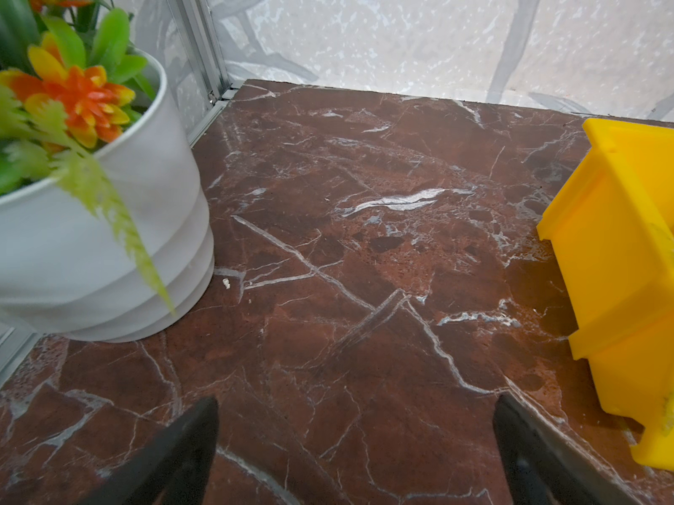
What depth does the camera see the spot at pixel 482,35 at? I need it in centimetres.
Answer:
33 centimetres.
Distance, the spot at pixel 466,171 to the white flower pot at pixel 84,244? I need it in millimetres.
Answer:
283 millimetres.
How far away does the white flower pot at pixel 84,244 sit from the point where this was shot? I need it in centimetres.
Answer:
11 centimetres.
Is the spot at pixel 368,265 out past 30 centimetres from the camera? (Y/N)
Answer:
N.
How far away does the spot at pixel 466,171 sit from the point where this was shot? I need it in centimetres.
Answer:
27 centimetres.
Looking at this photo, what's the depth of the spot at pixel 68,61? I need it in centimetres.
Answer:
10 centimetres.
